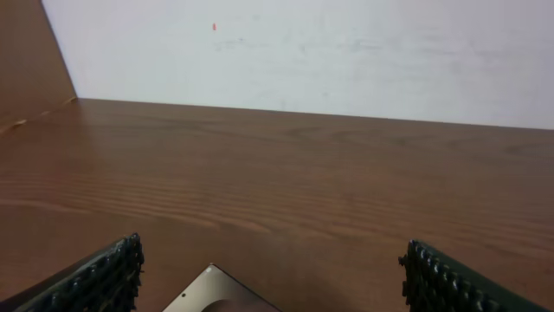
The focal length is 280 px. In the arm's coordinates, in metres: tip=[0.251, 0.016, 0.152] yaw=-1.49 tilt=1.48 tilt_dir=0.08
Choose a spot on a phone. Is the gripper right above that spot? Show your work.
Phone: at (216, 294)
Spot straight below the gripper: below the image
Offset right in the image ≈ -0.050 m
Offset up in the image ≈ 0.083 m
Image right, in the arm's axes = (cos(yaw), sin(yaw)) = (cos(-1.49), sin(-1.49)) = (0.081, -0.997)
Image up, in the arm's axes = (-sin(yaw), cos(yaw)) = (0.997, 0.081)
Move = offset right * image right + offset up * image up = -0.050 * (0.081, -0.997) + 0.083 * (0.997, 0.081) = (0.079, 0.057) m
Goal = tip + move = (0.251, 0.016) + (0.079, 0.057) = (0.330, 0.073) m
Length of the move = sqrt(0.079^2 + 0.057^2) = 0.097 m
Lined up (within 0.02 m)? 0.097 >= 0.02, so no
